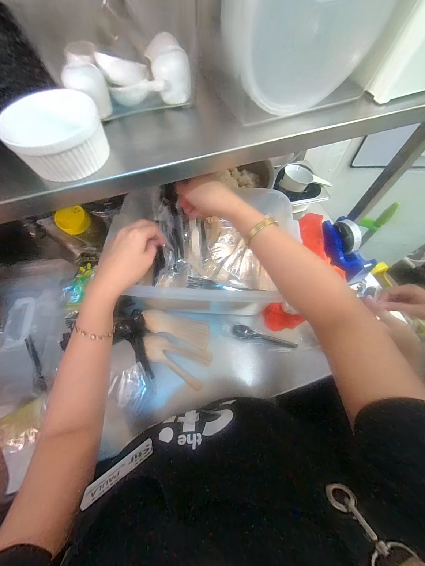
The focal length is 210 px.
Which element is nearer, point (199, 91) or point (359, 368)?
point (359, 368)

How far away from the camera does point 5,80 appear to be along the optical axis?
24.3cm

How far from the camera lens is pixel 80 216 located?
477 millimetres

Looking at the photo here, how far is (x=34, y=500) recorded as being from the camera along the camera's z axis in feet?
0.686

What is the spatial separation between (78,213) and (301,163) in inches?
24.84

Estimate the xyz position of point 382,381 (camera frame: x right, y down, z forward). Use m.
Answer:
(0.172, 0.100, 0.213)

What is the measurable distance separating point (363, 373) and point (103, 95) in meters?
0.450

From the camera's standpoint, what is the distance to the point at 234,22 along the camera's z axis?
254 millimetres

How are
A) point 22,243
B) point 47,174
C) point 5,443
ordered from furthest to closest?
1. point 22,243
2. point 5,443
3. point 47,174

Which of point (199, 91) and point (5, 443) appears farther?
point (5, 443)

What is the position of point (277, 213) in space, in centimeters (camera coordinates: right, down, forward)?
(13.0, -14.0, 42.2)

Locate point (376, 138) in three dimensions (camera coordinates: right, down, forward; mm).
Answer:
(550, -486, 708)

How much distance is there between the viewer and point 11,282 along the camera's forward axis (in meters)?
0.524

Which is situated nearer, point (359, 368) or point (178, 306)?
point (359, 368)

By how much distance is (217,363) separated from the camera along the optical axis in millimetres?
473

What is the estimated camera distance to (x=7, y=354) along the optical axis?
0.458 metres

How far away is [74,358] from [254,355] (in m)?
0.357

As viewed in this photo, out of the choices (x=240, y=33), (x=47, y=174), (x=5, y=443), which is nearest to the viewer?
(x=47, y=174)

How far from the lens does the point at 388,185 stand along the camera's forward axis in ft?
1.388

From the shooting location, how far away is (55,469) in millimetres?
231

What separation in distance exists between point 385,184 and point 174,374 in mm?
586

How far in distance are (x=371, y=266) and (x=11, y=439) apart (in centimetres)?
82.0

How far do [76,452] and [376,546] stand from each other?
0.959ft
